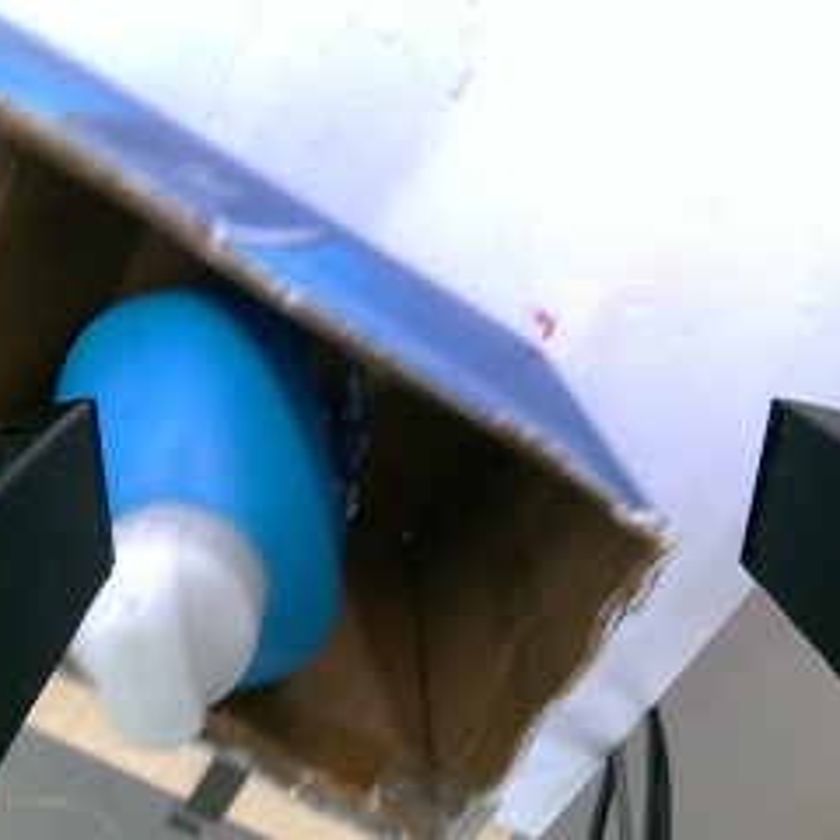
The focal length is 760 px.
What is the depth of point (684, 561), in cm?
33.2
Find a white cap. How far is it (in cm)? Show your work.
Position in the image: (166, 638)
Edge pixels: (133, 737), (210, 512)
Apparent span = sqrt((210 - 133)**2 + (737 - 512)**2) = 238 px
Real span ~ 3.7 cm
Depth = focal length * real span / apparent span = 760 * 3.7 / 238 = 11.8 cm
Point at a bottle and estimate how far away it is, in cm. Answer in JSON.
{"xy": [215, 614], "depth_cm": 12.0}
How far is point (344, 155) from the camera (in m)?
0.28
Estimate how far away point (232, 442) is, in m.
0.14
